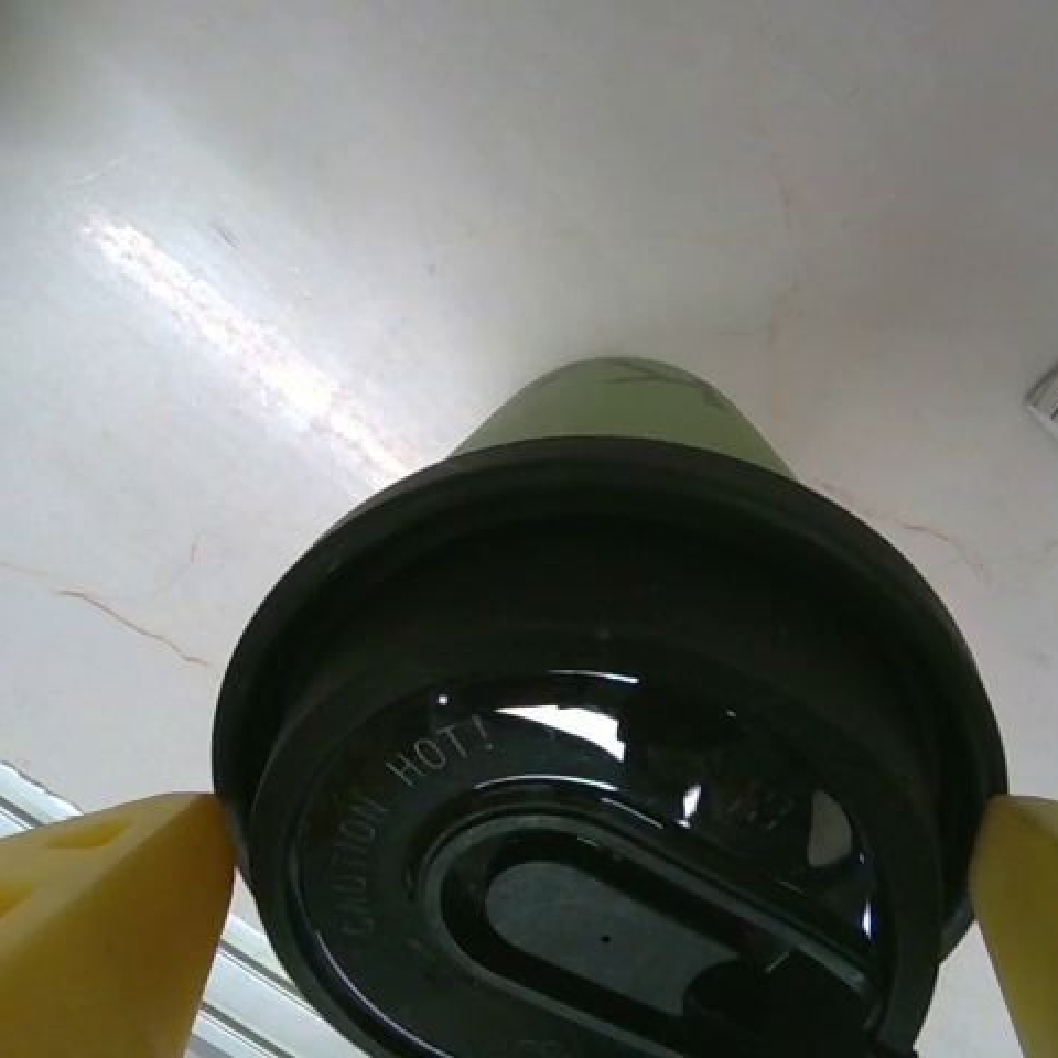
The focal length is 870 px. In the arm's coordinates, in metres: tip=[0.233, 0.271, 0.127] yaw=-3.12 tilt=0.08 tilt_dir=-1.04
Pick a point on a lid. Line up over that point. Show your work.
Lid: at (618, 728)
Spot straight below the gripper: (603, 838)
Error right in the image ≈ 0.001 m
Error up in the image ≈ 0.021 m
Image right, in the arm's axes = (cos(yaw), sin(yaw)) = (cos(-3.12), sin(-3.12)) = (-1.000, -0.022)
Image up, in the arm's axes = (-sin(yaw), cos(yaw)) = (0.022, -1.000)
Move = error right × image right + error up × image up = 0.001 × (-1.000, -0.022) + 0.021 × (0.022, -1.000) = (-0.001, -0.021) m
New position = tip + move = (0.233, 0.271) + (-0.001, -0.021) = (0.232, 0.250) m
Distance to move = √((-0.001)² + (-0.021)²) = 0.021 m
Lined up already (within 0.02 m)? 0.021 ≥ 0.02, so no
